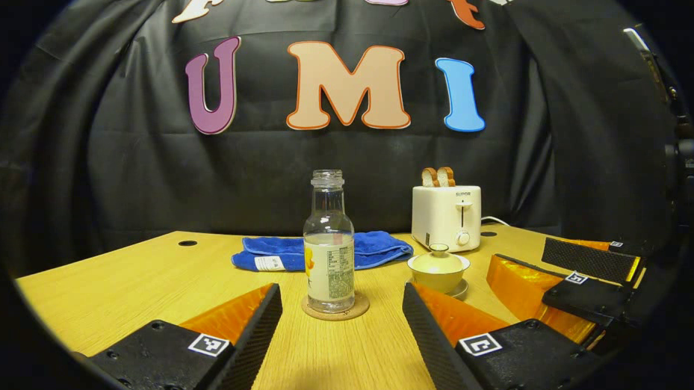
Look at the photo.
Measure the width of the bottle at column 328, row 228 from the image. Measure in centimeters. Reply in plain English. The true width of the bottle at column 328, row 228 is 5.5 centimeters.
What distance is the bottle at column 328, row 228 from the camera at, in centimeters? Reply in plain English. From the lens, the bottle at column 328, row 228 is about 25.7 centimeters away.
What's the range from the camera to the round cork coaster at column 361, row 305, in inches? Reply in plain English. The distance between the lens and the round cork coaster at column 361, row 305 is 11.1 inches.
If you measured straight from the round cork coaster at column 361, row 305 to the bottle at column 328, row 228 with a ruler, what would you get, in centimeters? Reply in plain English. The direct distance between the round cork coaster at column 361, row 305 and the bottle at column 328, row 228 works out to 13.6 centimeters.
